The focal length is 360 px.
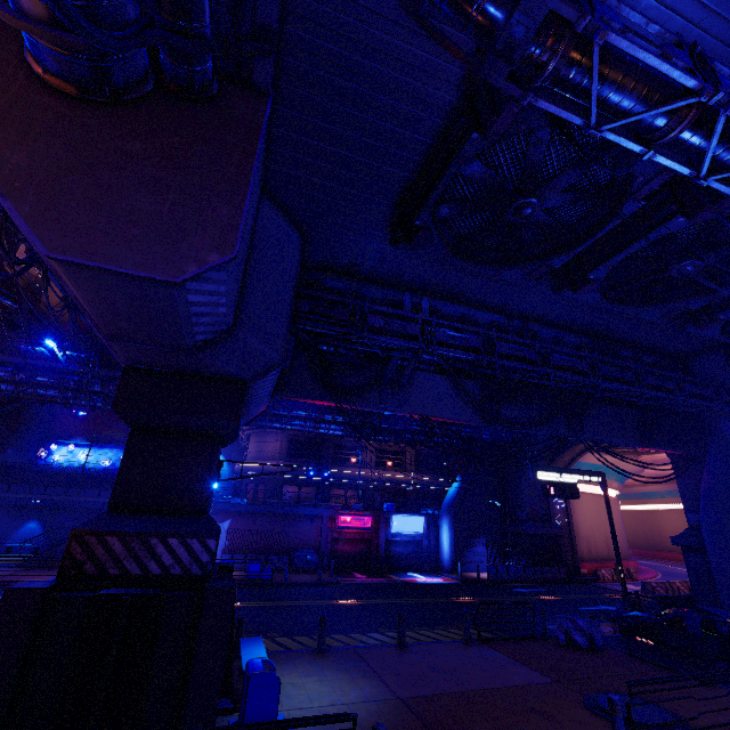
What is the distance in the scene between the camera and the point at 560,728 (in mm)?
8188

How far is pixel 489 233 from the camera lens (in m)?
10.2

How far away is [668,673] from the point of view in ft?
38.2

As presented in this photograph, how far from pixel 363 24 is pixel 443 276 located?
8167 mm

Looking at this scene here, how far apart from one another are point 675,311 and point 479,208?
9.08 meters

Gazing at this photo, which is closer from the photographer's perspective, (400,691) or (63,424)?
(400,691)

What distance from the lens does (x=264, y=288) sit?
9.91 metres

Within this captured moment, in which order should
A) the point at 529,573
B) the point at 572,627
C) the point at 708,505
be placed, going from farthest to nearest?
1. the point at 529,573
2. the point at 708,505
3. the point at 572,627

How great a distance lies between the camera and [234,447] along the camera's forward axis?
161 ft

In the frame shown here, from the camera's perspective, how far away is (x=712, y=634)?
12.4 meters

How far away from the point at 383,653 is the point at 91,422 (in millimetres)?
41482

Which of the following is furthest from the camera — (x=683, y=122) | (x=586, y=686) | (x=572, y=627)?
(x=572, y=627)

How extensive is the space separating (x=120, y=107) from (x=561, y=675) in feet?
58.7

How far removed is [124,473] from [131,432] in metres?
0.98

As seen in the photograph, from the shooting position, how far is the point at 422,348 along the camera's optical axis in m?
12.5

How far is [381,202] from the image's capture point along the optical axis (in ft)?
35.1

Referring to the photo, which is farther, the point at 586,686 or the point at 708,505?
the point at 708,505

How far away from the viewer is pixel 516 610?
20.0m

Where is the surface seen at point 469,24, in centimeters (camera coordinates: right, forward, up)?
(142, 496, 462)

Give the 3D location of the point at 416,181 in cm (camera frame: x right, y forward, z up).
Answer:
(135, 952, 478)

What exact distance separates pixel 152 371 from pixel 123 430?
128 ft

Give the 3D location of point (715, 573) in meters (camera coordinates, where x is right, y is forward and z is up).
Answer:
(17.07, 17.77, -10.13)

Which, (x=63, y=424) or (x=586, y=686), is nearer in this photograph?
(x=586, y=686)
